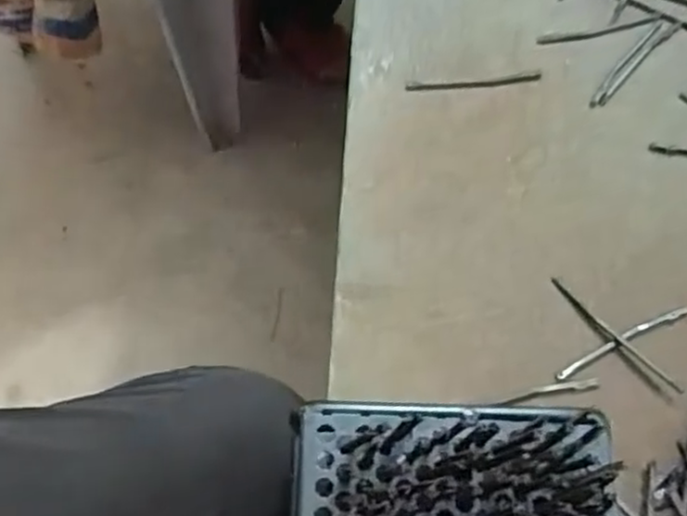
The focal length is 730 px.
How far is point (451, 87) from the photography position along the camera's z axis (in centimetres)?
49.9

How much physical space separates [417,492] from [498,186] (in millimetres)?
225

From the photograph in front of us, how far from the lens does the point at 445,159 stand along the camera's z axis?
1.546 ft

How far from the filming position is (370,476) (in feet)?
1.03

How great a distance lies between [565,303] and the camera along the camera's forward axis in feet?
1.45

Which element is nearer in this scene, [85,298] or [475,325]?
[475,325]

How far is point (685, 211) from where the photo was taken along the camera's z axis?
0.48m

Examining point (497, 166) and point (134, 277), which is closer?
point (497, 166)

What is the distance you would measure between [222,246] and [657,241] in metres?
0.70

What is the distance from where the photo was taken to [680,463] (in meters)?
0.40

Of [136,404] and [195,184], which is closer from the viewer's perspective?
[136,404]

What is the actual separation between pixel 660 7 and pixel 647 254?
0.20 m

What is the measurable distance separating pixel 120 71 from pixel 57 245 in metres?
0.28

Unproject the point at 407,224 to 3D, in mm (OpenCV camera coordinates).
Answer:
(40, -21, 455)

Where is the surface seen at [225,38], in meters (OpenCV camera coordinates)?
(-0.165, -0.309, 1.025)

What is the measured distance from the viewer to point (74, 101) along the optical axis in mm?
1175

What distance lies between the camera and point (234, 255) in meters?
1.04

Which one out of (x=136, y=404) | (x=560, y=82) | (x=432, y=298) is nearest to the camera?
(x=136, y=404)

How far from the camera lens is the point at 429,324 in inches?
17.14

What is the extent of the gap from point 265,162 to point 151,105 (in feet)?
0.72

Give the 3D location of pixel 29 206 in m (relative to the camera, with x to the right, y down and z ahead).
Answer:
(-0.468, -0.077, 1.086)

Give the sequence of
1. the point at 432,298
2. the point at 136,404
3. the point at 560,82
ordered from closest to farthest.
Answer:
the point at 136,404, the point at 432,298, the point at 560,82

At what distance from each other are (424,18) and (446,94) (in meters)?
0.06
